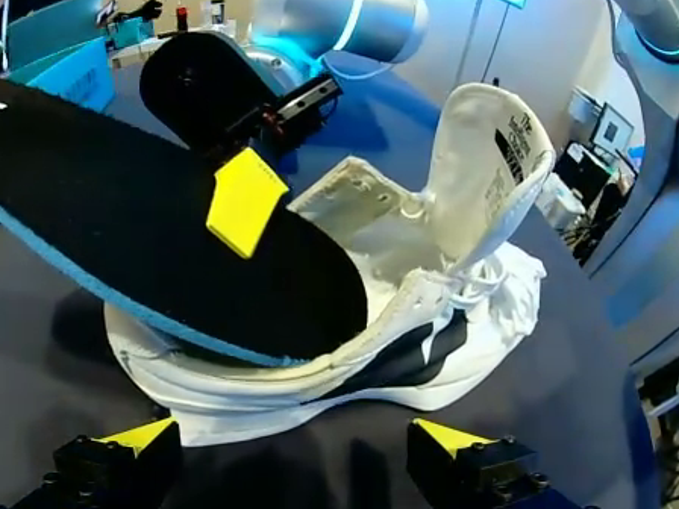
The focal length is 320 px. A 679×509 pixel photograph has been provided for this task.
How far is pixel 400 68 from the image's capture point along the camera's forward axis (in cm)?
192.3

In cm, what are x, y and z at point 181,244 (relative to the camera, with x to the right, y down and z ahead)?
(-4.9, -0.4, 9.2)

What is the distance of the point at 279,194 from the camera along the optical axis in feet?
0.434

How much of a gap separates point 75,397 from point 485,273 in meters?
0.259

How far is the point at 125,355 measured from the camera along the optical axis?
93mm

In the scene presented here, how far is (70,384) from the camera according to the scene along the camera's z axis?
0.478ft

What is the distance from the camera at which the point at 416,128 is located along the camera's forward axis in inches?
19.40

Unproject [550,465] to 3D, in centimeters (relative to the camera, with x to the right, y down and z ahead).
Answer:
(17.7, 15.3, 17.1)

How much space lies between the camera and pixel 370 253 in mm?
186

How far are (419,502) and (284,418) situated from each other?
0.101 meters

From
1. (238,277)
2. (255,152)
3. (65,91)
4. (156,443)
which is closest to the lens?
(156,443)

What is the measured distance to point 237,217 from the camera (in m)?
0.114

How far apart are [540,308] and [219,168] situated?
12.14 inches

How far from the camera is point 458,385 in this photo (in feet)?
0.590

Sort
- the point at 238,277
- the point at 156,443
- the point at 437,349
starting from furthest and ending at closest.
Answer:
1. the point at 437,349
2. the point at 238,277
3. the point at 156,443

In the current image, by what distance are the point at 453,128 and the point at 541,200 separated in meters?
2.175

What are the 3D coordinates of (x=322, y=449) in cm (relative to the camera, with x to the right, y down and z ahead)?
(-0.8, 11.2, 16.1)

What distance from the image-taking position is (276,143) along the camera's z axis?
0.180m

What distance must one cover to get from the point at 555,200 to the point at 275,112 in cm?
227.2

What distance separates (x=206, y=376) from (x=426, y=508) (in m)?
0.157

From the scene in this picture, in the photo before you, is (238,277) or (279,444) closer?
(238,277)

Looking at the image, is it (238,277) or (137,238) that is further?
(238,277)
